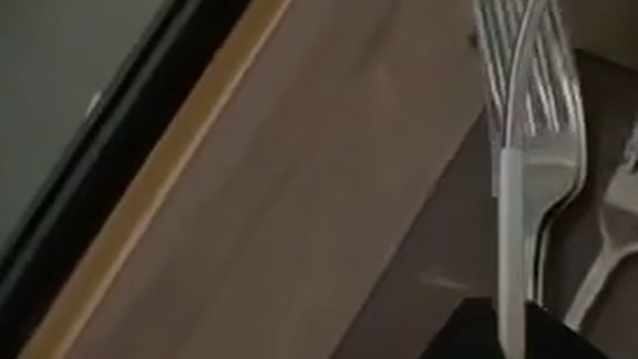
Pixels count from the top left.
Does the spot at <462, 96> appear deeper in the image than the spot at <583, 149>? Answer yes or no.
Yes

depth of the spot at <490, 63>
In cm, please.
Roughly 21.7 cm.

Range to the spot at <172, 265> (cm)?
27.9 cm or so.

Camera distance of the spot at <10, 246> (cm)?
Maybe 30.1 cm.

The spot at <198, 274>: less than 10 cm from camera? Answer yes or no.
No

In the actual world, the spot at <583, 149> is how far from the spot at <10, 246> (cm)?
I get 21.5 cm.

